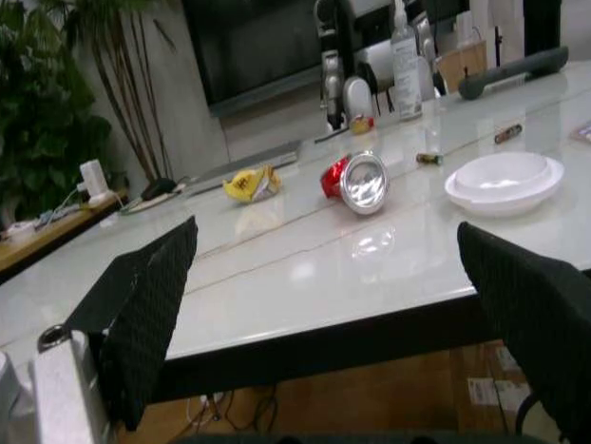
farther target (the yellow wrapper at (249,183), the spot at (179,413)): the spot at (179,413)
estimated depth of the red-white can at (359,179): 0.35 m
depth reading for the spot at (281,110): 2.59 m
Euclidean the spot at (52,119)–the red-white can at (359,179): 2.77 m
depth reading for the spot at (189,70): 2.58 m
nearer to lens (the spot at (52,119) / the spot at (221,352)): the spot at (221,352)
